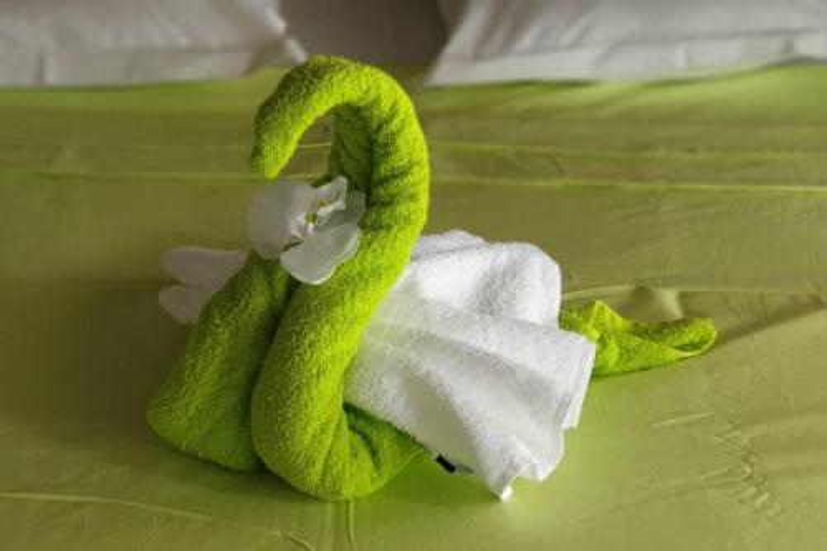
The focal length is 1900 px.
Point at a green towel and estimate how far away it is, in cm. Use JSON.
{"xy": [316, 330], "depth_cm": 150.7}
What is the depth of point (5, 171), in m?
2.06
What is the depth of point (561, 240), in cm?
195.1
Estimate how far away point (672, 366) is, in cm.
173.3
